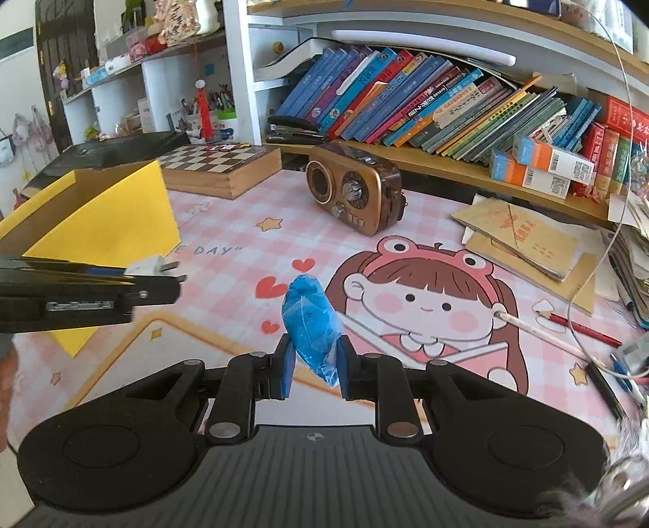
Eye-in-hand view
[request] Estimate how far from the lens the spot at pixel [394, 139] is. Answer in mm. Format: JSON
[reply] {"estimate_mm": 512}
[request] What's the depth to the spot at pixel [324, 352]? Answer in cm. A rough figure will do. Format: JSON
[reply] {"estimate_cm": 13}
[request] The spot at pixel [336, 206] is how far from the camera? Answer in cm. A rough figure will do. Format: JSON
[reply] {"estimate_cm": 37}
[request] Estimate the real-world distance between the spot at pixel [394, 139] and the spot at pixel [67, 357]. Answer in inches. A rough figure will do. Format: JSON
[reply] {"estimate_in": 24}
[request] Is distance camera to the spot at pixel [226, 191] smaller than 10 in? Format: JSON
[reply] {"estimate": false}
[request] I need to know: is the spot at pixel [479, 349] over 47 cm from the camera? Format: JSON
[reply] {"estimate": false}
